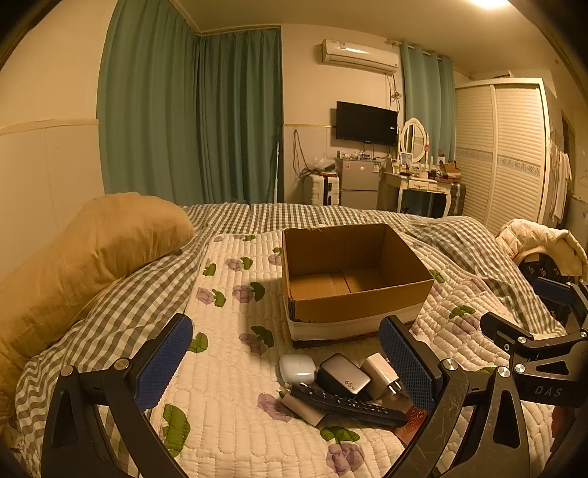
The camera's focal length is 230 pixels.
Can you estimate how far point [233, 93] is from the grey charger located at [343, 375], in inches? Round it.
Roughly 94 inches.
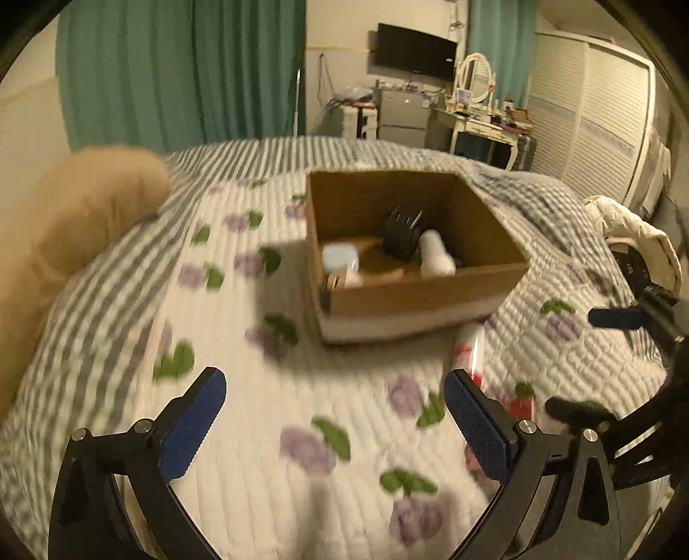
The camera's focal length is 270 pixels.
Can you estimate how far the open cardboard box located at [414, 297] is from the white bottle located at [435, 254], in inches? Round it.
Roughly 4 inches.
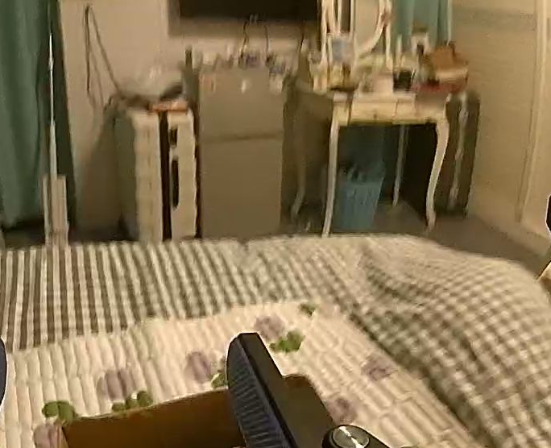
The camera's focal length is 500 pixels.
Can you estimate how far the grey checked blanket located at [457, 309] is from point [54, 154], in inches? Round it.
Roughly 76 inches.
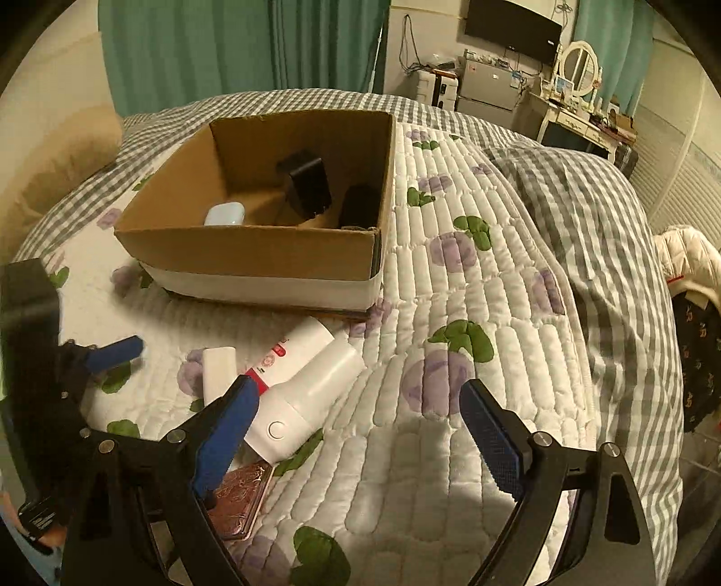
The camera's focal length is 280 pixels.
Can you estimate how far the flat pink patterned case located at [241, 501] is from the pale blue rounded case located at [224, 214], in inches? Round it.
Roughly 11 inches.
